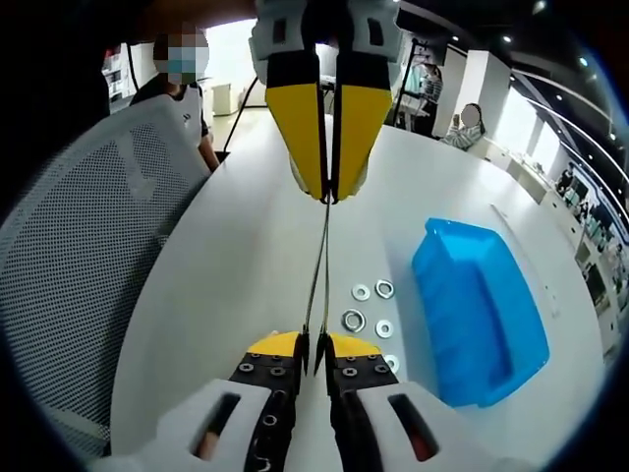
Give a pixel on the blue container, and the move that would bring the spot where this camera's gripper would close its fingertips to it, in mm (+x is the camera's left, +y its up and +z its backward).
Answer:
(482, 315), offset (-173, -18, -33)

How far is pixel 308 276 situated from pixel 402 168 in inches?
12.53

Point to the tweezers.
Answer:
(317, 264)

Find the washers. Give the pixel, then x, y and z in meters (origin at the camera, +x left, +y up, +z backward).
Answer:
[354,319], at (-0.031, -0.062, -0.155)

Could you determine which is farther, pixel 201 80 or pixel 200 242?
pixel 201 80

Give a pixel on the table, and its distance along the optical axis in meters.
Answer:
[227,296], 0.155 meters

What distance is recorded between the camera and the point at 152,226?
197 millimetres

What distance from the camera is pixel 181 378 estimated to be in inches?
3.98

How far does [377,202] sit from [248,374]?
0.26 meters

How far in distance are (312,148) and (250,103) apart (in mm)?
4719

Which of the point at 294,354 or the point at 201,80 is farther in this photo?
the point at 201,80

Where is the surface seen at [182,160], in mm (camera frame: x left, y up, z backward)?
(191, 114, -237)

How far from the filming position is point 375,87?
0.06 meters

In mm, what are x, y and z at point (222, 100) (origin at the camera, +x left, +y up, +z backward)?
(1745, 2620, -2968)

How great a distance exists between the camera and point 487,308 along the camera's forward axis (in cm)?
16.3

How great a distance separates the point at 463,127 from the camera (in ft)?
4.59

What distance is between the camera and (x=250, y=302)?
15.5 centimetres

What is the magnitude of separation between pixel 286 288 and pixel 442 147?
741 mm

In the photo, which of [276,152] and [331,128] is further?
[331,128]

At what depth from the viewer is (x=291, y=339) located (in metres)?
0.10

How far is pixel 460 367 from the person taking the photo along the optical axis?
9.8 cm
